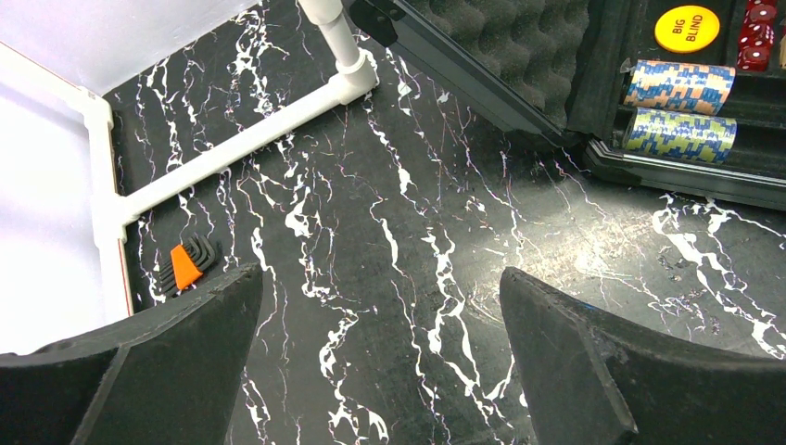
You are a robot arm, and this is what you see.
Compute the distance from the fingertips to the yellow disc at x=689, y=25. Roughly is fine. 40cm
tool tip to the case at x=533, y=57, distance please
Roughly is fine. 25cm
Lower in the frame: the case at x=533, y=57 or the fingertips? the fingertips
